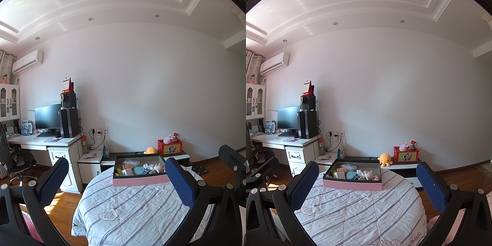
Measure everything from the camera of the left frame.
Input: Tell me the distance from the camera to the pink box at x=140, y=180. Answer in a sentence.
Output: I'd estimate 0.48 m.
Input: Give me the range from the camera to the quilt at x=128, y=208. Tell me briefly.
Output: About 0.34 m from the camera.
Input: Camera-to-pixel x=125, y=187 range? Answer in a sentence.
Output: I'd estimate 0.47 m.
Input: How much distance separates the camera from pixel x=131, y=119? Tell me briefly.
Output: About 1.67 m.
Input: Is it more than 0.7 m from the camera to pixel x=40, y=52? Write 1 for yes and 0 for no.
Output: 1
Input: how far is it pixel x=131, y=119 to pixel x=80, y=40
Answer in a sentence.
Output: It's about 1.62 m.
